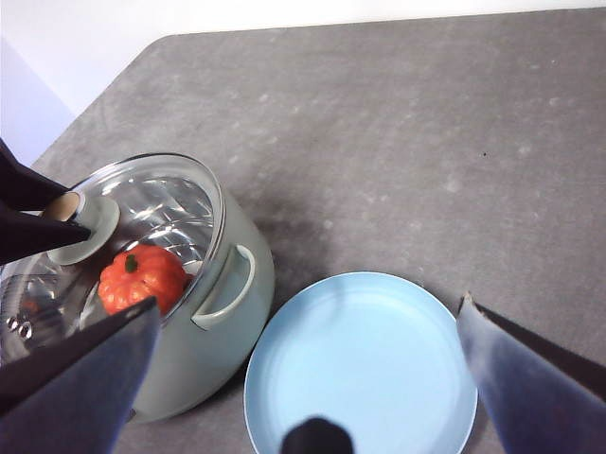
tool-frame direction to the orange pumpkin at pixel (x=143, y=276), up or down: down
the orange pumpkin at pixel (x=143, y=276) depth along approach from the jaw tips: 0.244 m
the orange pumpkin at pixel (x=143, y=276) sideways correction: left: 0.157 m
